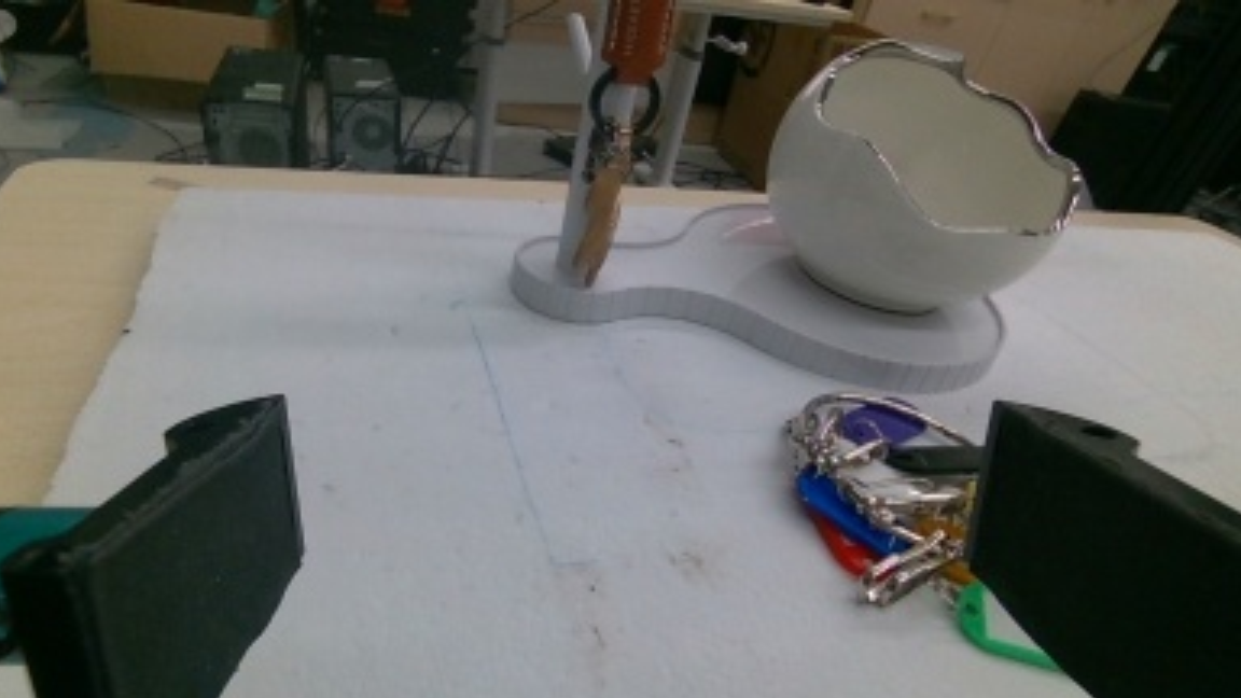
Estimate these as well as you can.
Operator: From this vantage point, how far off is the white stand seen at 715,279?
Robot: 0.335 meters
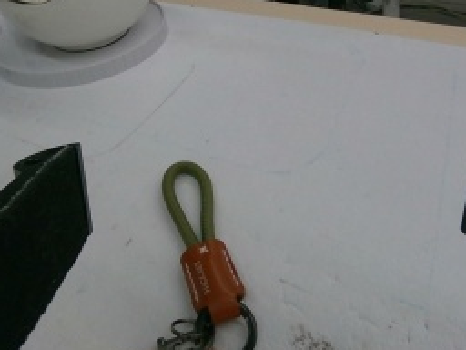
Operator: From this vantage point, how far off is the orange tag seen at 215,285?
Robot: 0.179 meters
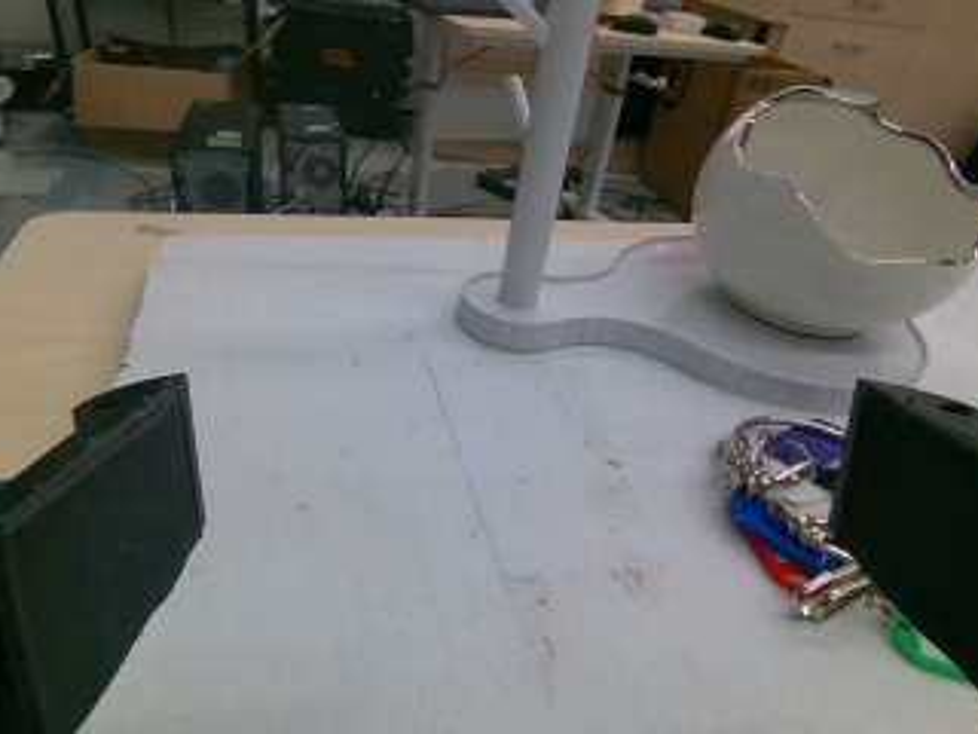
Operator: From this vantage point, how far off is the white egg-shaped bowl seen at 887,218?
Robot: 0.364 meters
